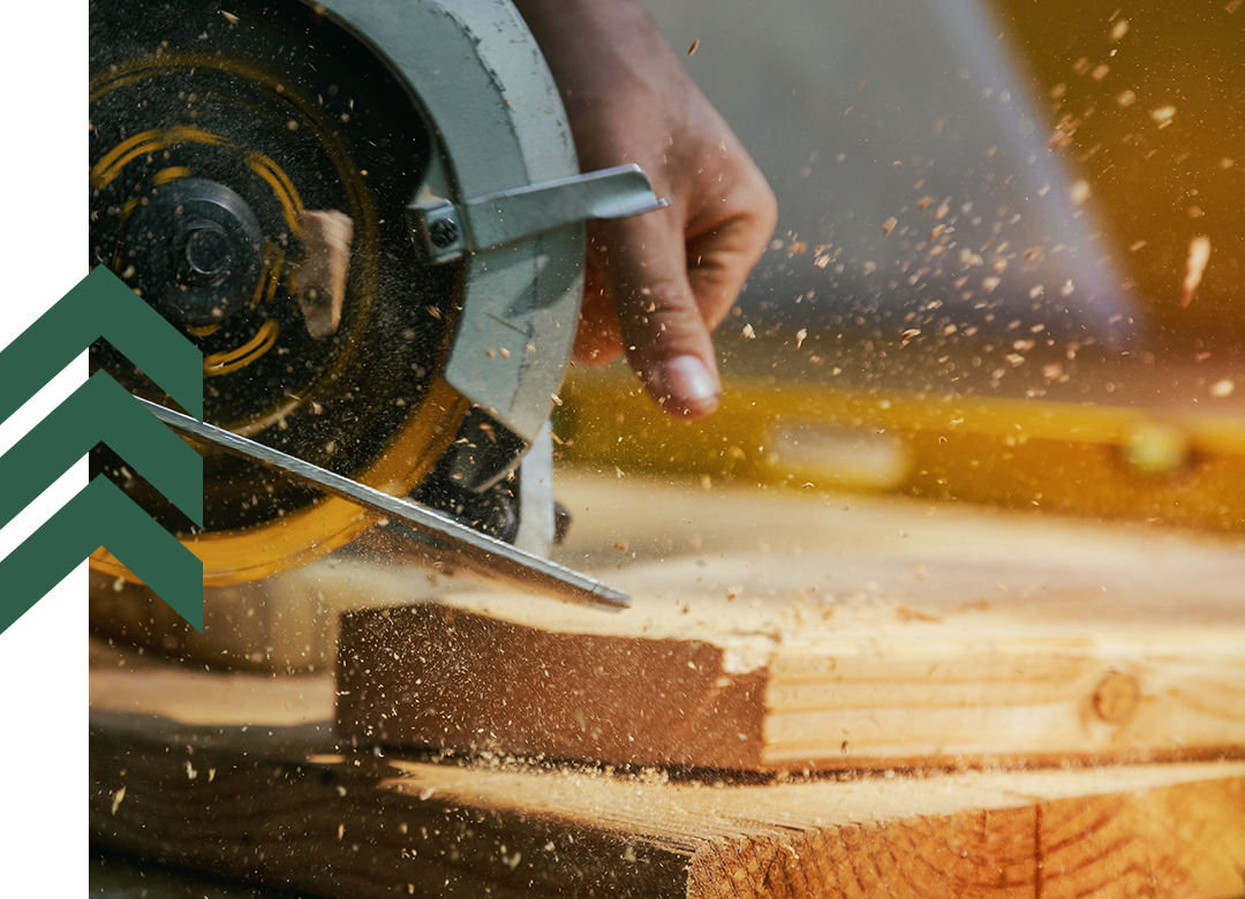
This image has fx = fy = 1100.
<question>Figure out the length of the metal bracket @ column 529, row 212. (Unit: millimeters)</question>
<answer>Around 70 millimeters long.</answer>
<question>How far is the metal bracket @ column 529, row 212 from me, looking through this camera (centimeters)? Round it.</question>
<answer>The depth is 32 centimeters.</answer>
